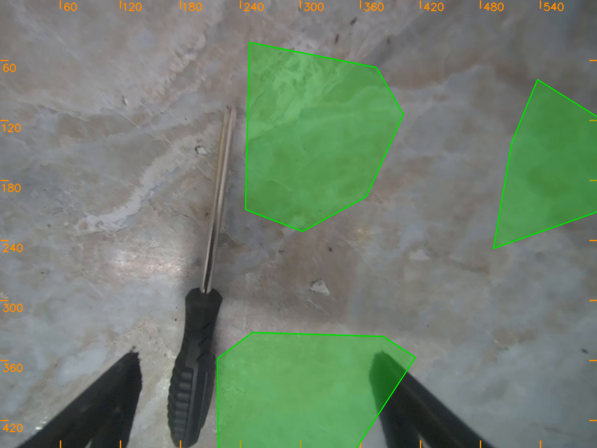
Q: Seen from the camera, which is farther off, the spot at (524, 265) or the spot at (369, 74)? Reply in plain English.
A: The spot at (524, 265) is the more distant one.
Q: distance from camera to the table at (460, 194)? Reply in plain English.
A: Looks like 11.2 centimeters.
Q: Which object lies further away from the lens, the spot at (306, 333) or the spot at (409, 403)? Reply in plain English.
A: That would be the spot at (306, 333).
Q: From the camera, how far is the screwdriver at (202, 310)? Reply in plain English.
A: I'd estimate 10.1 centimeters.
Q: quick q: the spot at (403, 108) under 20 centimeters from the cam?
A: Yes
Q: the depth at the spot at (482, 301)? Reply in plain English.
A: Roughly 12.5 centimeters from the viewpoint.
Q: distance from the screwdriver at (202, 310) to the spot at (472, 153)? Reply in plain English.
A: That's roughly 12.2 centimeters.
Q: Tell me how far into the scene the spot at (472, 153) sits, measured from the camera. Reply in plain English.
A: Somewhere near 10.8 centimeters.
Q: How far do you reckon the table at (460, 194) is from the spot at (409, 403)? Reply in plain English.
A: They're about 7.5 centimeters apart.
